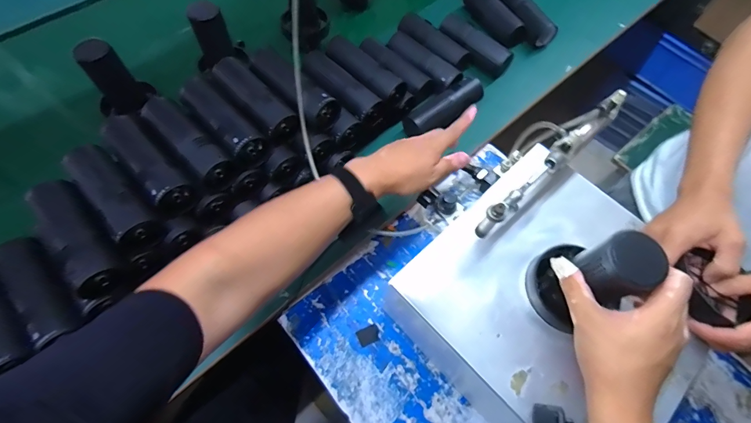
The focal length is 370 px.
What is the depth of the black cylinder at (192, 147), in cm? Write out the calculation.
Edges: (147, 102), (225, 180)
True size ≈ 15.9 cm
Size in the image = √((225 - 147)² + (180 - 102)²) = 110 px
Depth = focal length × true size / size in the image = 370 × 15.9 / 110 = 53.5 cm
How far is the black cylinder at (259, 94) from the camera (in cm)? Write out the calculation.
Edges: (216, 63), (292, 134)
True size ≈ 15.8 cm
Size in the image = √((292 - 216)² + (134 - 63)²) = 104 px
Depth = focal length × true size / size in the image = 370 × 15.8 / 104 = 56.2 cm
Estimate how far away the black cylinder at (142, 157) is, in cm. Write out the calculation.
Edges: (110, 117), (189, 209)
True size ≈ 16.6 cm
Size in the image = √((189 - 110)² + (209 - 117)²) = 121 px
Depth = focal length × true size / size in the image = 370 × 16.6 / 121 = 50.8 cm
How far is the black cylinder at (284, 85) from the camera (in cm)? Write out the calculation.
Edges: (257, 50), (333, 124)
True size ≈ 16.2 cm
Size in the image = √((333 - 257)² + (124 - 50)²) = 106 px
Depth = focal length × true size / size in the image = 370 × 16.2 / 106 = 56.5 cm
